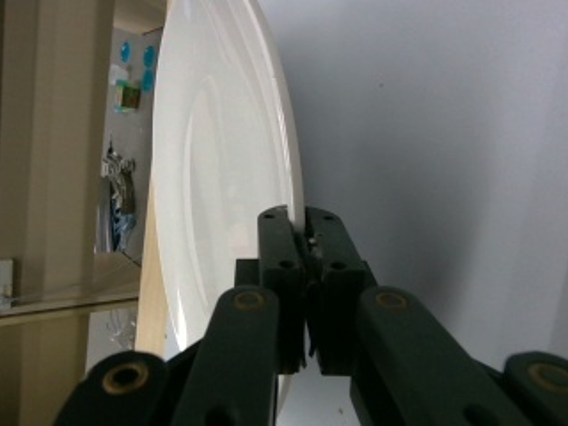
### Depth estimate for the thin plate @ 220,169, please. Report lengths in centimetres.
About 20.3 centimetres.

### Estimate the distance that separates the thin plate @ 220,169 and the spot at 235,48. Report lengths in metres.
Looks like 0.061 metres.

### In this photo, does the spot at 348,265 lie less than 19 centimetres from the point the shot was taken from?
yes

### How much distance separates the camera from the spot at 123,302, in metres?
Its depth is about 1.438 metres.

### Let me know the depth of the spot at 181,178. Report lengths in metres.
Looks like 0.239 metres.

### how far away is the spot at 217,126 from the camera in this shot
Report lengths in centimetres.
Roughly 19.9 centimetres from the viewpoint.

